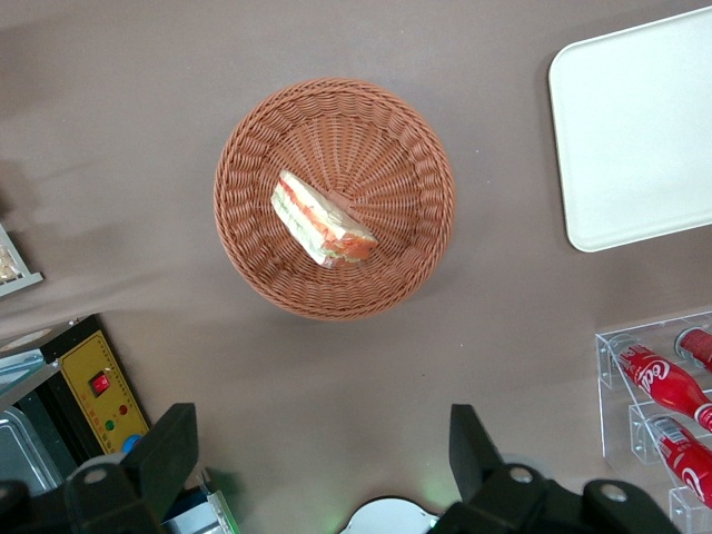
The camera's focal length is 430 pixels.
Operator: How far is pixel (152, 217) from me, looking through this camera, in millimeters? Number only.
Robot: 584
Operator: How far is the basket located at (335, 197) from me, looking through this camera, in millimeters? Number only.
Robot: 562
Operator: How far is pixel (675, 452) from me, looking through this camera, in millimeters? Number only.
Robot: 526
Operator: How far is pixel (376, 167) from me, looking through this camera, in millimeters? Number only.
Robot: 554
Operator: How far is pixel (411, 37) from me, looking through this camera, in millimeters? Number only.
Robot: 523
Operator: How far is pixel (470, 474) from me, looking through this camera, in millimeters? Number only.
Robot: 120
